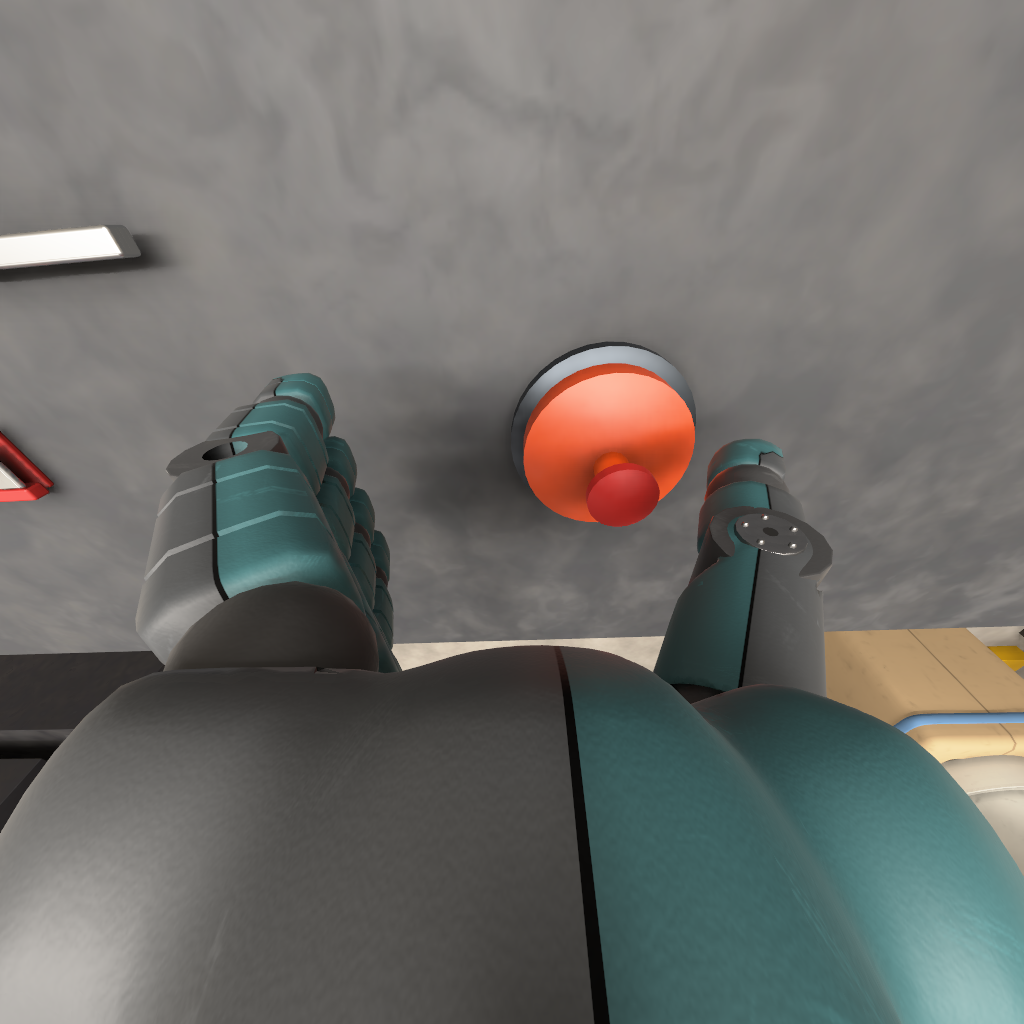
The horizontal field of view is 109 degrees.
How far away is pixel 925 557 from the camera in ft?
1.000

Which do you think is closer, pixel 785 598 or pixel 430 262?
pixel 785 598

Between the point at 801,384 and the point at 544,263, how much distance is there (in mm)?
169

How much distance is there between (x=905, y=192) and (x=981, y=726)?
2.011 ft

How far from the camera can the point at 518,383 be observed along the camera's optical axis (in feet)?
0.717

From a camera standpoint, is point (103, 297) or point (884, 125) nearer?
point (884, 125)

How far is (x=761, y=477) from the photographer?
13.5 centimetres

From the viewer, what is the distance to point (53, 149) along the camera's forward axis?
15.8 cm

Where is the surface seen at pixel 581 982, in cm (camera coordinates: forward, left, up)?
(1.8, -0.3, -2.3)

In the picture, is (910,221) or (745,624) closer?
(745,624)

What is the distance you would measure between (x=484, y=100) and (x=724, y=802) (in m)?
0.226

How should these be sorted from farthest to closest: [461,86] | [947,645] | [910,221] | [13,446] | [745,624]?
1. [947,645]
2. [13,446]
3. [910,221]
4. [461,86]
5. [745,624]

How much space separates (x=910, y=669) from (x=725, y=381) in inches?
22.46

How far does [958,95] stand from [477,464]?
0.877 ft

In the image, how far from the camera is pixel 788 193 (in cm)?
16.4

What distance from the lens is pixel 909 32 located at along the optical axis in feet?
0.443

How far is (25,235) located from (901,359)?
0.442 metres

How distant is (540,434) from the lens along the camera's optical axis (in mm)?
204

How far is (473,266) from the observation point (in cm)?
18.2

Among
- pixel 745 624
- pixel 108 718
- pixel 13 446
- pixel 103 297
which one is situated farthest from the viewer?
pixel 13 446

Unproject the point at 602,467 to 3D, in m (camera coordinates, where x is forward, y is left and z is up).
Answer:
(0.195, -0.049, 0.024)

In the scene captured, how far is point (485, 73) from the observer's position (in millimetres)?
143

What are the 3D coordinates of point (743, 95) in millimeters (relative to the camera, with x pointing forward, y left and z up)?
(145, -94, 168)
